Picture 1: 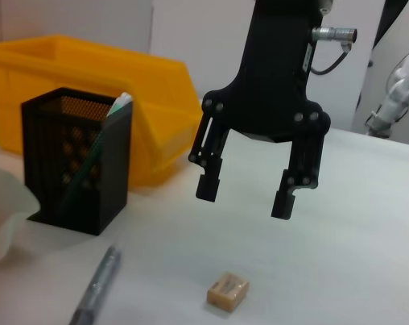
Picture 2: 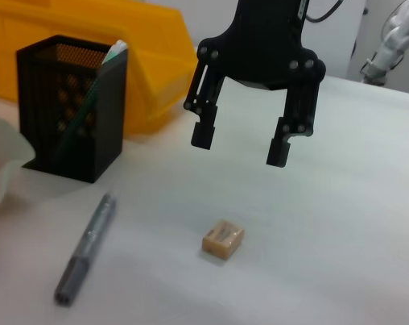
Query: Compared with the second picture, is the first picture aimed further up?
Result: Yes.
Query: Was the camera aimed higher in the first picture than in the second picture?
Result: Yes.
